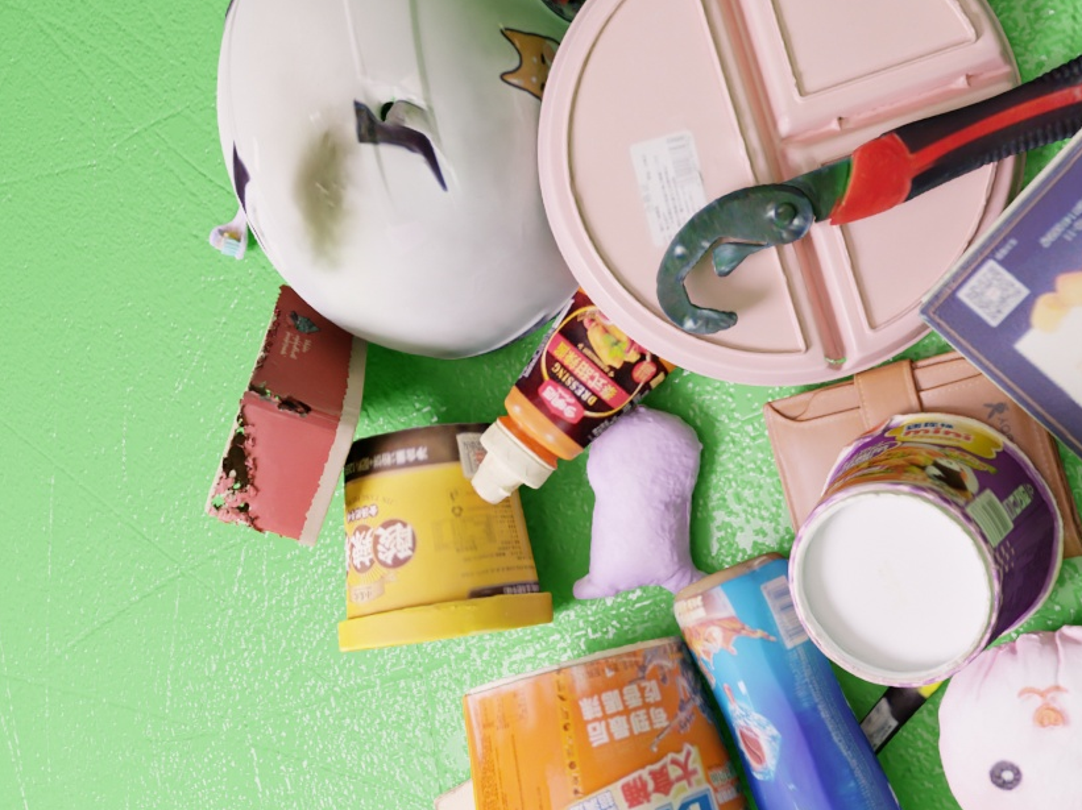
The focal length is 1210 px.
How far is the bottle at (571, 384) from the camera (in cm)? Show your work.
Edges: (624, 333), (484, 499)
Physical size ≈ 11.4 cm
Apparent size = √((624 - 484)² + (499 - 333)²) = 217 px
Depth = focal length · physical size / apparent size = 1210 · 11.4 / 217 = 63.6 cm
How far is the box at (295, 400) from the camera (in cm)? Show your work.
Edges: (331, 322), (257, 531)
Physical size ≈ 12.6 cm
Apparent size = √((331 - 257)² + (531 - 322)²) = 222 px
Depth = focal length · physical size / apparent size = 1210 · 12.6 / 222 = 68.7 cm
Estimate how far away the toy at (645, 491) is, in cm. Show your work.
Edges: (639, 406), (639, 587)
Physical size ≈ 9.8 cm
Apparent size = 587 - 406 = 181 px
Depth = focal length · physical size / apparent size = 1210 · 9.8 / 181 = 65.5 cm
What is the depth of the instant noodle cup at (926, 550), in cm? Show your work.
Edges: (921, 411), (921, 687)
Physical size ≈ 11.9 cm
Apparent size = 687 - 411 = 276 px
Depth = focal length · physical size / apparent size = 1210 · 11.9 / 276 = 52.2 cm
